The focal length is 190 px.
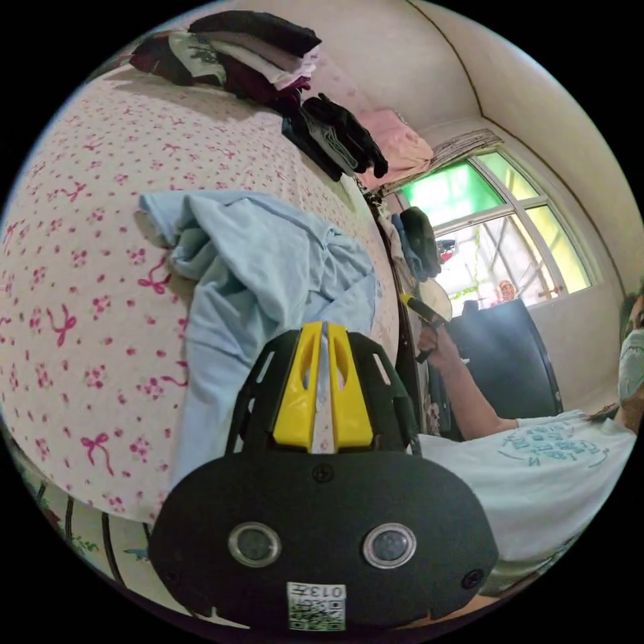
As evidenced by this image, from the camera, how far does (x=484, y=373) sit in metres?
0.79

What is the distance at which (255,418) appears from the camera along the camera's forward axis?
65mm

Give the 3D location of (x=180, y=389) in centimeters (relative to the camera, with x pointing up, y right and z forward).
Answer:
(-5.5, -12.8, 13.4)

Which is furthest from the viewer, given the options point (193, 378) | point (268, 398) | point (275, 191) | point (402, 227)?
point (402, 227)

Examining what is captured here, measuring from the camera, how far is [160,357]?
0.13 meters

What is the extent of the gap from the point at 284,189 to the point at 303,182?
0.380 ft

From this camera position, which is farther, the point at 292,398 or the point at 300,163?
the point at 300,163

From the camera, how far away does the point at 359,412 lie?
0.227ft

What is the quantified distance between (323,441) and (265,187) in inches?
17.52

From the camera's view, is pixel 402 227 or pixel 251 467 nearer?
pixel 251 467

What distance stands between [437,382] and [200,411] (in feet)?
3.26

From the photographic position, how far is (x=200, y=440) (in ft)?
0.43

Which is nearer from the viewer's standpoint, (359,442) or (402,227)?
(359,442)

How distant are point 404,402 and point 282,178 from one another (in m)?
0.46

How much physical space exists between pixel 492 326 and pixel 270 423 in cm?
132.0

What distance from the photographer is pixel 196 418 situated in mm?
136

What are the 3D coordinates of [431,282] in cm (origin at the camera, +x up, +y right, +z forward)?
(30.5, 72.5, 113.6)

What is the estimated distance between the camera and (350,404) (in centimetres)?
7.3

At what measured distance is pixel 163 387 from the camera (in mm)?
123

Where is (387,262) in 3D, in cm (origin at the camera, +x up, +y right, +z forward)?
(29.6, 28.9, 81.0)

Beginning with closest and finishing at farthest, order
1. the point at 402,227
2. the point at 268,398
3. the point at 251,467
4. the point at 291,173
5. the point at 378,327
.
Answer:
the point at 251,467 → the point at 268,398 → the point at 291,173 → the point at 378,327 → the point at 402,227

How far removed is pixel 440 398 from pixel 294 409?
3.260 ft

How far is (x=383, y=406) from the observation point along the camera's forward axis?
70mm
